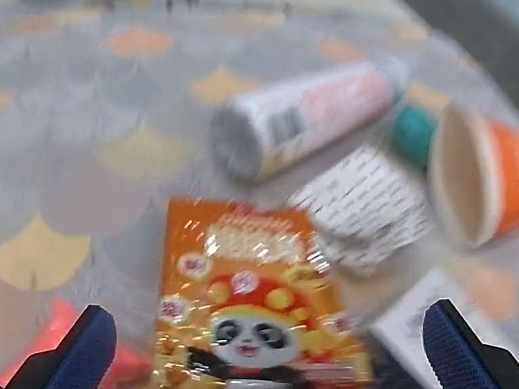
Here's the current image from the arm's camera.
### If the aim is to nudge the crumpled printed wrapper so it ends up further from the orange paper cup, should the gripper contact the crumpled printed wrapper on its right or left side from the camera's perspective?
right

### Which way in the image should the pink-white tube be dragged so it ends up nearer the orange paper cup, right or left?
right

